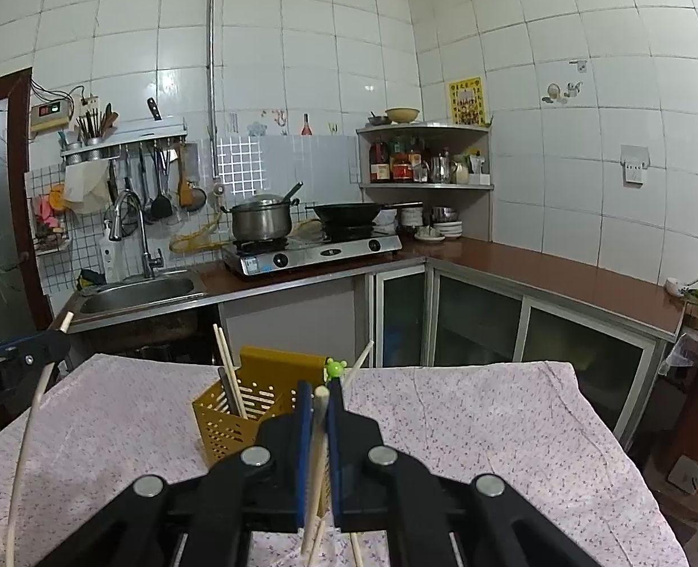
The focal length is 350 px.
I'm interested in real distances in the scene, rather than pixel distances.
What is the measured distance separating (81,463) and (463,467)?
1.781 ft

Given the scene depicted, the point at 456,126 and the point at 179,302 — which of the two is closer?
the point at 179,302

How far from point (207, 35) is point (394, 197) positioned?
139.9 cm

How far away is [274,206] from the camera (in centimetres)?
129.9

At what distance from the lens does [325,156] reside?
5.935ft

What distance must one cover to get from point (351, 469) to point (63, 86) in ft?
6.07

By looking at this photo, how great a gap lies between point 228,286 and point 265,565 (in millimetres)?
1017

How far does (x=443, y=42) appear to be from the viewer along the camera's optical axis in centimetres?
175.3

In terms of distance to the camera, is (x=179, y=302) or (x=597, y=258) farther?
(x=597, y=258)

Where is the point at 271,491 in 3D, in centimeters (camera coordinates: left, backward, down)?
(1.6, -6.6, 4.6)

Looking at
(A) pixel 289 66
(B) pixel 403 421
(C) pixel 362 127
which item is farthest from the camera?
(C) pixel 362 127

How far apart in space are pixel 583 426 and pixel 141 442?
0.68 meters

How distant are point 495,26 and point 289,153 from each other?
4.584ft

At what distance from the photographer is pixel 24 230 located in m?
1.06

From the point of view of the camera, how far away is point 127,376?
586 millimetres

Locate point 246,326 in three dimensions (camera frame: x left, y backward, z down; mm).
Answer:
(369, -1210, 154)

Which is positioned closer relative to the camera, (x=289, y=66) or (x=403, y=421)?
(x=403, y=421)

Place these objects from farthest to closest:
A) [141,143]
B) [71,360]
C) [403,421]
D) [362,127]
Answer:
[362,127], [141,143], [71,360], [403,421]

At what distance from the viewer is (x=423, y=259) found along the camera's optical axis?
1529mm

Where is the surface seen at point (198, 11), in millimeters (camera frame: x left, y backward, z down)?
(714, -1235, -1399)

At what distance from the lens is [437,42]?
1791 millimetres

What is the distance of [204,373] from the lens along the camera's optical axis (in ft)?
2.04

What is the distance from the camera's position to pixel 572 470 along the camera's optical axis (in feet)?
1.14
